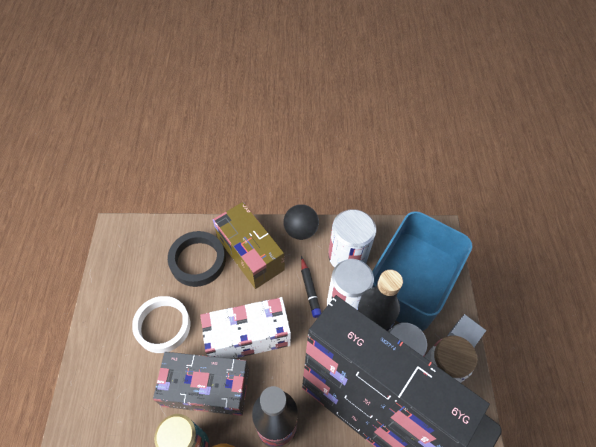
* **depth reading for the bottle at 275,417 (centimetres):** 56.9
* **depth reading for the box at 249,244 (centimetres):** 83.2
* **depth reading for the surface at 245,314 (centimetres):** 76.6
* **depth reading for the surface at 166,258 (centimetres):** 89.5
